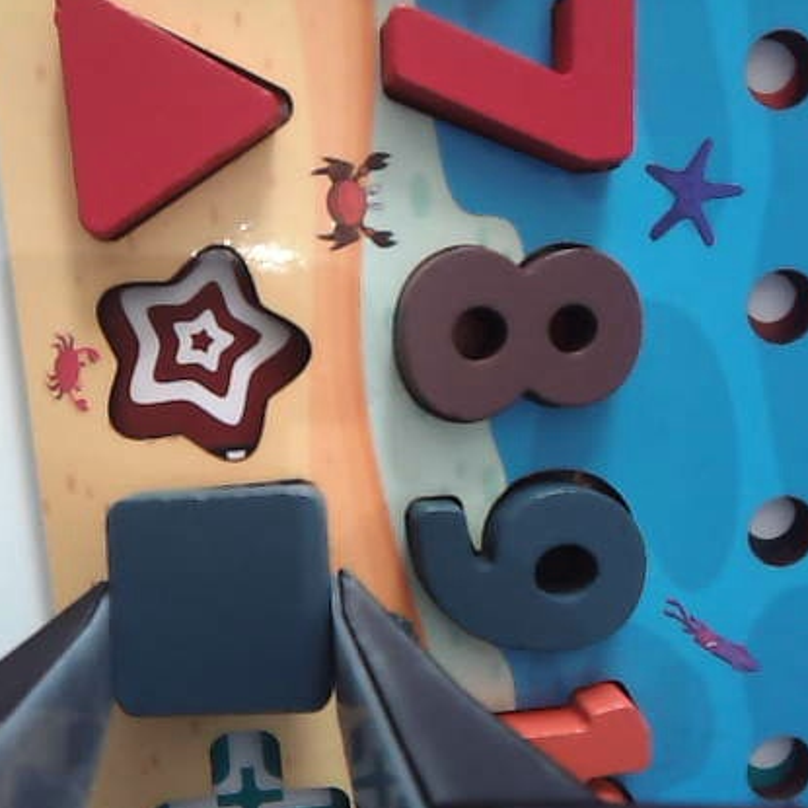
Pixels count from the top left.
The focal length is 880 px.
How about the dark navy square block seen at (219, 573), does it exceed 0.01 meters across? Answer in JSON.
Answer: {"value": true}
